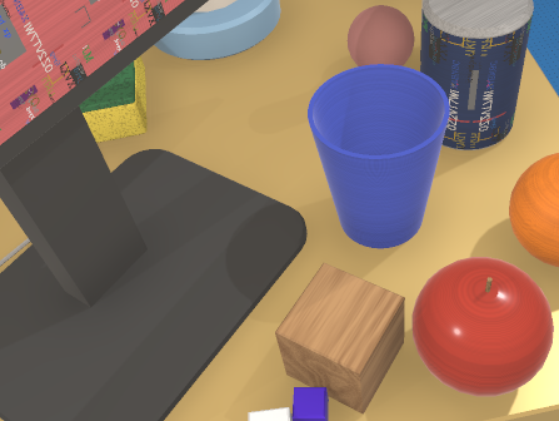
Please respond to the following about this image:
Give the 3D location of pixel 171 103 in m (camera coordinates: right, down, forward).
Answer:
(-0.093, -0.093, 0.588)

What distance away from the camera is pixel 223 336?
0.418m

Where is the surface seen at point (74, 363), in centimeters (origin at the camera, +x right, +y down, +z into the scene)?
(-12.7, 9.5, 41.9)

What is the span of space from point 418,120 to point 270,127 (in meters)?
0.153

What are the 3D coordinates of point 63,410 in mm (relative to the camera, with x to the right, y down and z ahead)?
(-127, 118, 400)

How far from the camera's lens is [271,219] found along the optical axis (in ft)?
1.552

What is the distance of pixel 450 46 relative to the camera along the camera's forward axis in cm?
43.7

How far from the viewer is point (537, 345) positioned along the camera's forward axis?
1.098 ft

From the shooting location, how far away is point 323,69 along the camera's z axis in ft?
1.941

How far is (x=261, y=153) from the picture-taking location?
0.533 meters

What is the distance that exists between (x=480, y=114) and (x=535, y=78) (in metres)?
0.112

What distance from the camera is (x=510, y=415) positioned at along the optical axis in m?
0.368

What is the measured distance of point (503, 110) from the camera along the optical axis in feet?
1.561

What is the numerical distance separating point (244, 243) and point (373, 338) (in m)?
0.140

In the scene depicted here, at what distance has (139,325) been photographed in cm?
43.1

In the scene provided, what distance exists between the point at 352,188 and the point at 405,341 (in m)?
0.101
